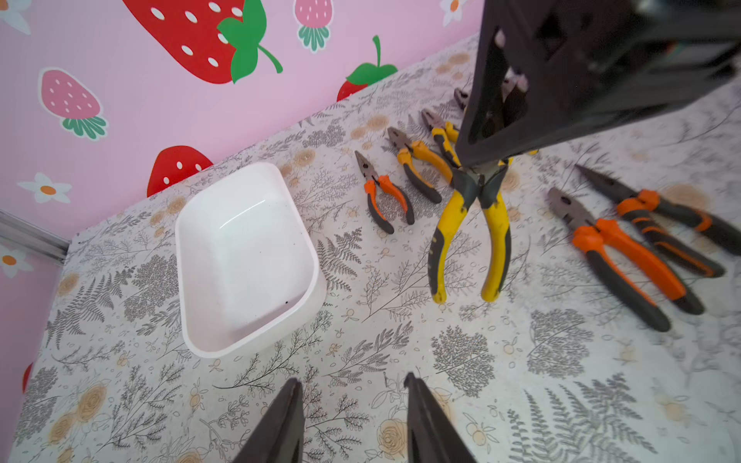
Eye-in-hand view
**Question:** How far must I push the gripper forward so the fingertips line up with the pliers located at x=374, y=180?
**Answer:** 0.305 metres

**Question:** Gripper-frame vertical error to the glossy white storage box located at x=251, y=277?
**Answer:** down: 0.114 metres

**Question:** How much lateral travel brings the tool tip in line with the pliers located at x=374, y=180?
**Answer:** right: 0.018 metres

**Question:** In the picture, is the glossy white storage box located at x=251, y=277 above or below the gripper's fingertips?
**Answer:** above

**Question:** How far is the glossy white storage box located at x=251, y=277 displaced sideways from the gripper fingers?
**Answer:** left: 0.151 metres

